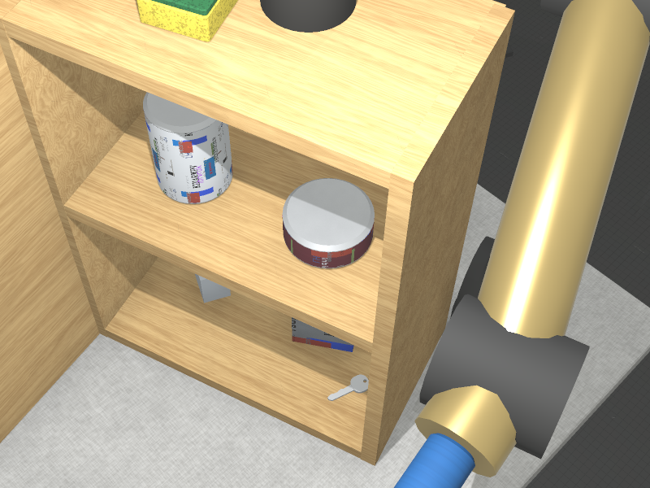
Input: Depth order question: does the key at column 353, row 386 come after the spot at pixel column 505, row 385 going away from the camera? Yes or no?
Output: yes
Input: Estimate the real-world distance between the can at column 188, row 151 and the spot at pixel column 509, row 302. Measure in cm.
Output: 32.5 cm
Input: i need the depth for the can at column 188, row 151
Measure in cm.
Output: 88.8 cm
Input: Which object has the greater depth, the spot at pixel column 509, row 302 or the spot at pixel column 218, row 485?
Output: the spot at pixel column 218, row 485
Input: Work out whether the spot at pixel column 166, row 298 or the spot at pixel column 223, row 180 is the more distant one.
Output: the spot at pixel column 166, row 298
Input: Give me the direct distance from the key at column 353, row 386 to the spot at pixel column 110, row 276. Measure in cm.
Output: 29.8 cm
